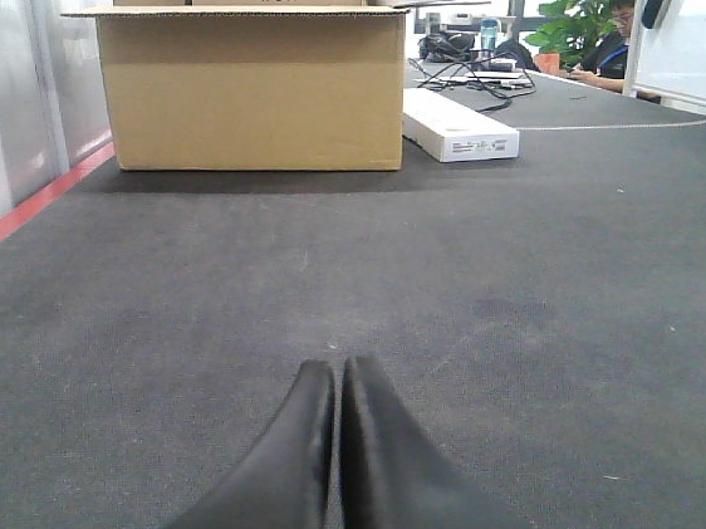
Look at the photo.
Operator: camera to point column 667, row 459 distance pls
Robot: Approximately 37 cm.
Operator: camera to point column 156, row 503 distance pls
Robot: Approximately 34 cm.
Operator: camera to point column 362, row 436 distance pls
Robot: Approximately 9 cm.
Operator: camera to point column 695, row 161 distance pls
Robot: Approximately 105 cm.
